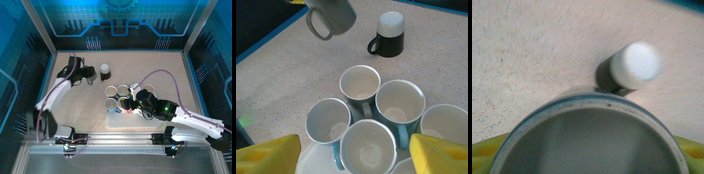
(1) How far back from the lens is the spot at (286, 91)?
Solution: about 428 mm
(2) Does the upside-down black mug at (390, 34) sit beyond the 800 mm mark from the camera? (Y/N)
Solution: N
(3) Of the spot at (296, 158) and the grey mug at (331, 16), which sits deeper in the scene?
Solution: the grey mug at (331, 16)
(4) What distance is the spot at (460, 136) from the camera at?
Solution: about 233 mm
